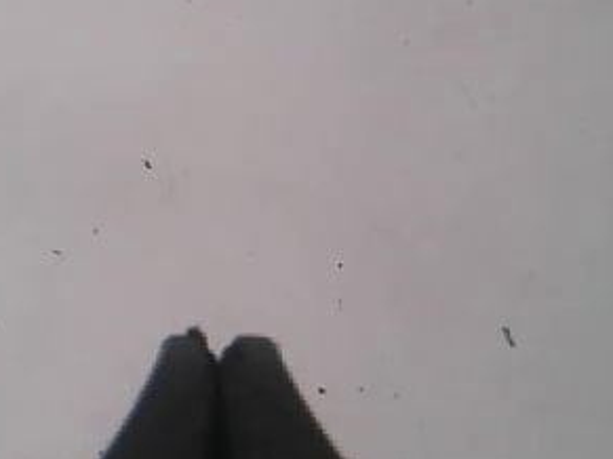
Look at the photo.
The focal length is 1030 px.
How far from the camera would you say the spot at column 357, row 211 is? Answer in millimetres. 393 millimetres
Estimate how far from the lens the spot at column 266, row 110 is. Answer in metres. 0.431 metres
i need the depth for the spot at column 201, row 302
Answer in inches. 13.6 inches
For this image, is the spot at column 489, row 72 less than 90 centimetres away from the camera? yes
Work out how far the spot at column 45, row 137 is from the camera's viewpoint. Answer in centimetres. 39.3 centimetres
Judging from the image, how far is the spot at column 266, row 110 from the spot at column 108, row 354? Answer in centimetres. 14.7 centimetres
